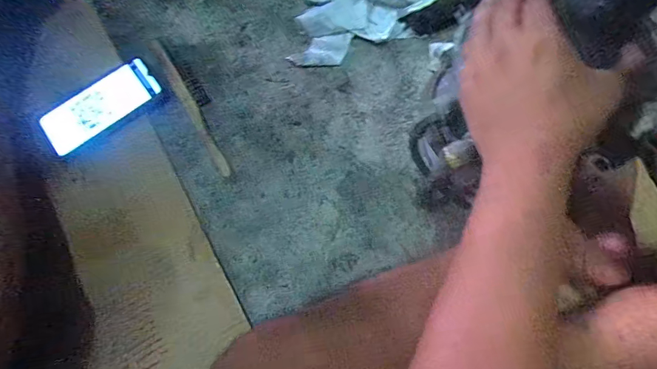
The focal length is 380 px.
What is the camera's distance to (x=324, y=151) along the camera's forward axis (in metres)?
0.505

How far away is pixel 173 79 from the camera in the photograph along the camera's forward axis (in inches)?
20.20

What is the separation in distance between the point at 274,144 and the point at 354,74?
15.2 cm

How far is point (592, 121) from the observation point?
25.8 cm

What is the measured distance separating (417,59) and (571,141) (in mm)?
328

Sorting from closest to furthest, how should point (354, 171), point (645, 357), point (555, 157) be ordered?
point (555, 157) → point (645, 357) → point (354, 171)

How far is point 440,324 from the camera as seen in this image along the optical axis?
0.259 metres

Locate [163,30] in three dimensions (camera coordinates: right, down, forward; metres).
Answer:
(-0.238, -0.222, 0.546)

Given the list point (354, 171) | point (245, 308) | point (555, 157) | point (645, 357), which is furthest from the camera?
point (354, 171)

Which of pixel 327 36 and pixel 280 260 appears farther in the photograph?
pixel 327 36

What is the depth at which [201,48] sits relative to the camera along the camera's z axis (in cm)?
54.3

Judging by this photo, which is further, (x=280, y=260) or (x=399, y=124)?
(x=399, y=124)

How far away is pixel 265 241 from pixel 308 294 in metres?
0.084

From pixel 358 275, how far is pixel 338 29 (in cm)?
34.3

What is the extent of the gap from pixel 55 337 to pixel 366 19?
52.6 cm

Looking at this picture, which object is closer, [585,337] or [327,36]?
[585,337]

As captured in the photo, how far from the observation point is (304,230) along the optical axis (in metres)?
0.478

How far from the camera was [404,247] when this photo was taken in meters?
0.470

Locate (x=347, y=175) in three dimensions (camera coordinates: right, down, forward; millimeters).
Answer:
(24, -11, 492)

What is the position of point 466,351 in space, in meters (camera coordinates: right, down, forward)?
(0.090, 0.109, 0.248)

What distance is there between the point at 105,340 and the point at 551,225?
47.9cm

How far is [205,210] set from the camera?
0.479 m

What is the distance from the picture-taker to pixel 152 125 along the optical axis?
0.498 meters
